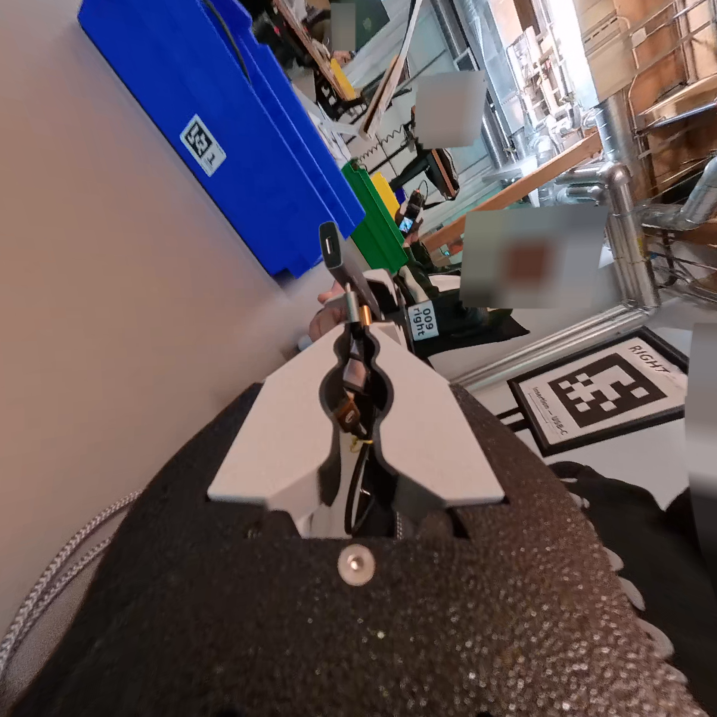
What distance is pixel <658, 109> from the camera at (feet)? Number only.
9.0
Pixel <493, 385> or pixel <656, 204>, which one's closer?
pixel <656, 204>
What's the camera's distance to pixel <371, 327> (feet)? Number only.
0.4
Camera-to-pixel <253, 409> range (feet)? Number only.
0.3
